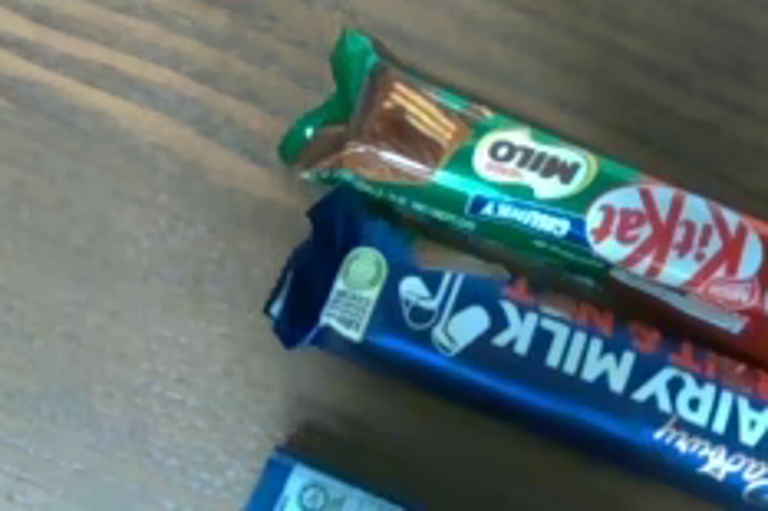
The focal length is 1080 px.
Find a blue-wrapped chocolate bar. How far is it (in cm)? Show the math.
Position in the image: (515, 347)
Endpoints: (573, 443), (622, 318)
Size in pixels = sqrt((622 - 573)^2 + (443 - 318)^2) = 134 px
True size ≈ 2.9 cm
Depth = focal length * true size / size in pixels = 1080 * 2.9 / 134 = 23.4 cm
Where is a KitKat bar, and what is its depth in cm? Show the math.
Position in the image: (766, 291)
Endpoints: (571, 280), (618, 164)
Size in pixels = sqrt((618 - 571)^2 + (280 - 164)^2) = 125 px
True size ≈ 2.8 cm
Depth = focal length * true size / size in pixels = 1080 * 2.8 / 125 = 24.2 cm
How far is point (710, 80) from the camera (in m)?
0.27
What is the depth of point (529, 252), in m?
0.24
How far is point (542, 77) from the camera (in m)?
0.27
